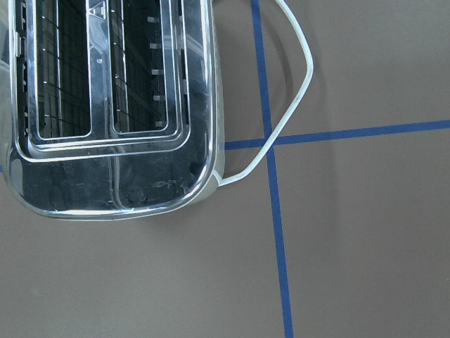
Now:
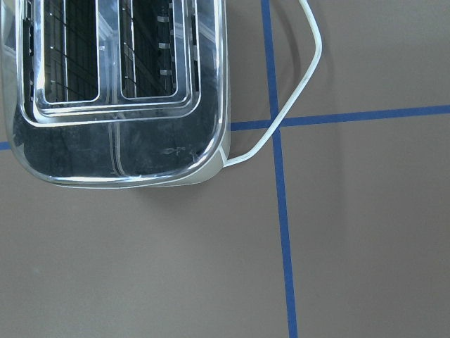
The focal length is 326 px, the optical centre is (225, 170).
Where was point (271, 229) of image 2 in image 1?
[266, 247]
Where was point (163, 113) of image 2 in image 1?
[154, 146]
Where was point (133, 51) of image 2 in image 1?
[125, 83]
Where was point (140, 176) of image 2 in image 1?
[133, 209]
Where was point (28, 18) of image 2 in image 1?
[22, 55]
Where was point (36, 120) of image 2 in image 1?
[30, 156]
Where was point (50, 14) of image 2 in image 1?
[43, 49]
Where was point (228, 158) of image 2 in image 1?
[222, 177]
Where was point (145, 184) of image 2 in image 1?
[138, 215]
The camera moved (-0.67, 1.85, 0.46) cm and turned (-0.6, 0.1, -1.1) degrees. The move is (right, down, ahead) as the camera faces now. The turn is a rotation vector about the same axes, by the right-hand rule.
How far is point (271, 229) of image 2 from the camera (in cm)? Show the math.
Same point in image 1: (266, 247)
Lens distortion: small
Without the rotation = (266, 247) rotated by (0.6, -0.1, 1.1) degrees = (264, 244)
Parallax in y = 244 - 229 = 15 px
Pixels from centre = 244 - 170 = 74 px
Depth = (focal length * move down - pixels from centre * move ahead) / parallax = (326 * 1.85 - 74 * 0.46) / 15 = (603.1 - 34.04) / 15 = 569.06 / 15 = 37.9 cm
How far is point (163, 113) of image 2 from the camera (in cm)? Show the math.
Same point in image 1: (154, 146)
Lens distortion: small
Without the rotation = (154, 146) rotated by (0.6, -0.1, 1.1) degrees = (154, 141)
Parallax in y = 141 - 113 = 28 px
Pixels from centre = 141 - 170 = -29 px
Depth = (focal length * move down - pixels from centre * move ahead) / parallax = (326 * 1.85 - (-29) * 0.46) / 28 = (603.1 - (-13.34)) / 28 = 616.44 / 28 = 22.0 cm
